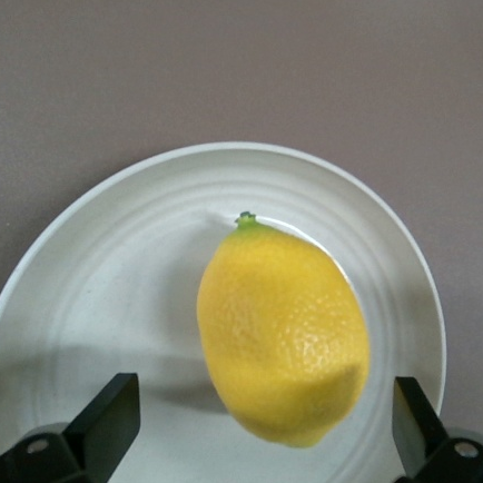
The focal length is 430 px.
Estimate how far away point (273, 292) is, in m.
0.14
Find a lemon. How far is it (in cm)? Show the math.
Position in the image: (279, 315)
Edge pixels: (238, 421), (322, 252)
Size in pixels = √((322 - 238)² + (421 - 252)²) = 189 px
Physical size ≈ 6.7 cm
Depth = focal length · physical size / size in pixels = 430 · 6.7 / 189 = 15.2 cm
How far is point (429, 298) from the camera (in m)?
0.21
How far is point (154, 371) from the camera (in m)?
0.18
